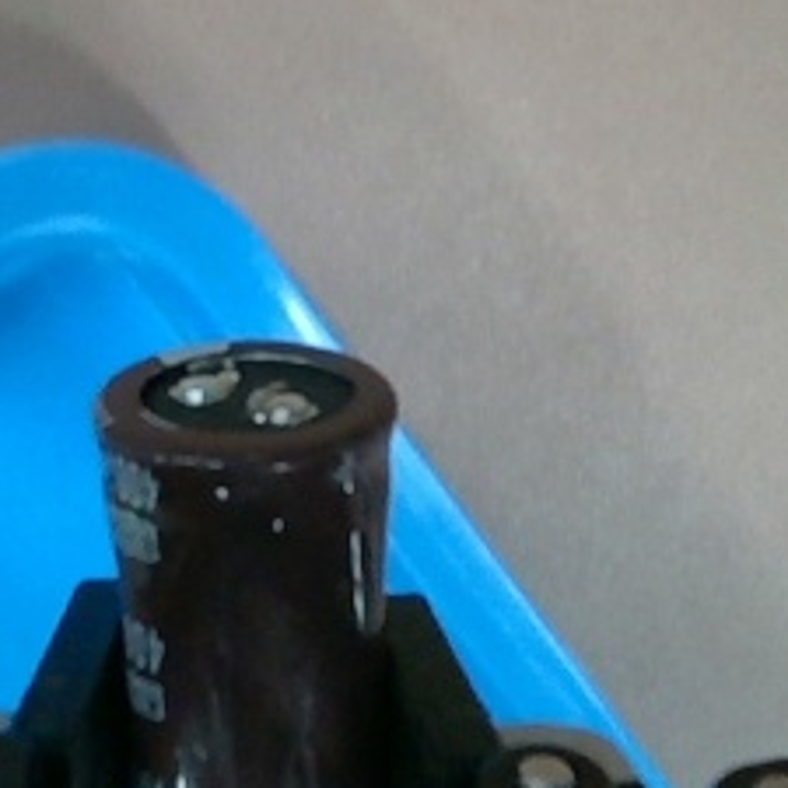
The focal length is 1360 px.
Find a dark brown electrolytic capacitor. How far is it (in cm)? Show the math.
Pixel: (243, 453)
Edges: (131, 672), (379, 672)
Size in the image = 379 - 131 = 248 px
Real size ~ 2.4 cm
Depth = focal length * real size / size in the image = 1360 * 2.4 / 248 = 13.2 cm
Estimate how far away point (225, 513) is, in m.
0.12
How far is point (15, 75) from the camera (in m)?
0.23
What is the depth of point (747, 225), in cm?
25.7
